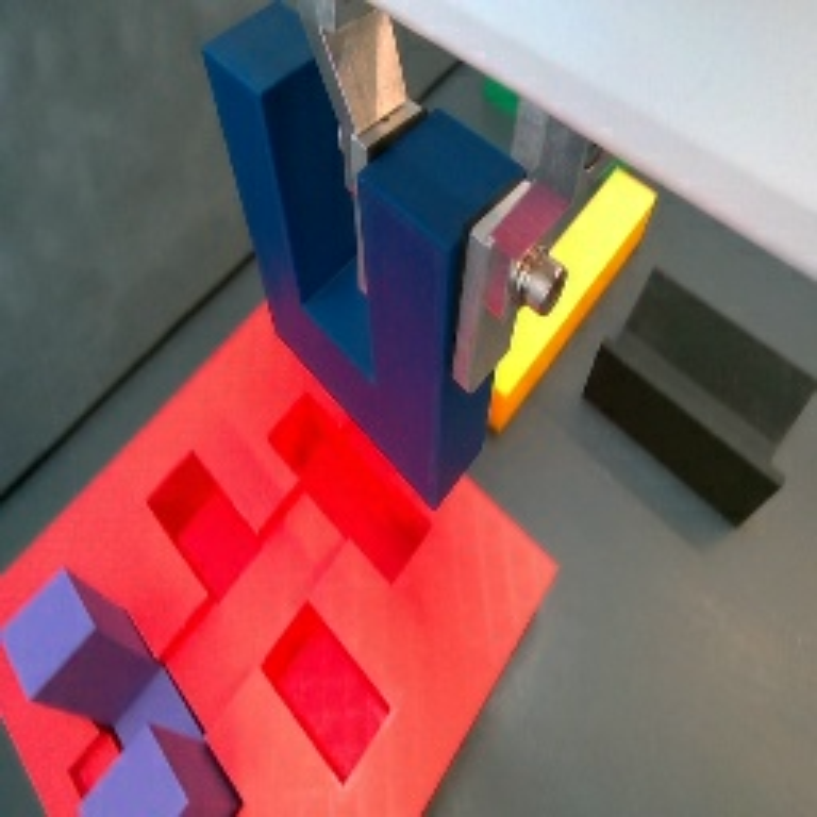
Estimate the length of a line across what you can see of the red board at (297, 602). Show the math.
Real size ~ 22.8 cm
Endpoints: (122, 457), (461, 738)
Size in pixels = sqrt((461 - 122)**2 + (738 - 457)**2) = 440 px
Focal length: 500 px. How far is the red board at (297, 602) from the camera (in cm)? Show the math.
Depth = focal length * real size / size in pixels = 500 * 22.8 / 440 = 25.9 cm
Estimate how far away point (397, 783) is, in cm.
22.9
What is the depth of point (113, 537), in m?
0.282
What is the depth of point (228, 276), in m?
0.429
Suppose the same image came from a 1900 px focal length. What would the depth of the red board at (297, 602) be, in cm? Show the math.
Depth = focal length * real size / size in pixels = 1900 * 22.8 / 440 = 98.5 cm
